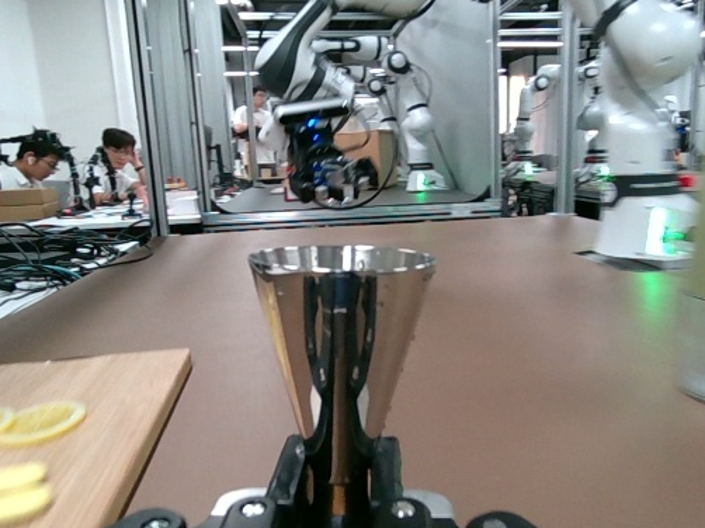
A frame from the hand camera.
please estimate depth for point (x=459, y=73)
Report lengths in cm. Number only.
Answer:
263.6
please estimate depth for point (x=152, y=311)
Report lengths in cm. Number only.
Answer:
77.4
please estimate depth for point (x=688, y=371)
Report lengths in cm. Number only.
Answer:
42.8
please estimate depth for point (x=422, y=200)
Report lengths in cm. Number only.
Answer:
238.8
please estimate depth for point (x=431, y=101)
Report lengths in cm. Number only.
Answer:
303.4
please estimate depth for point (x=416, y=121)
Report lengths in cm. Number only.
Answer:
276.9
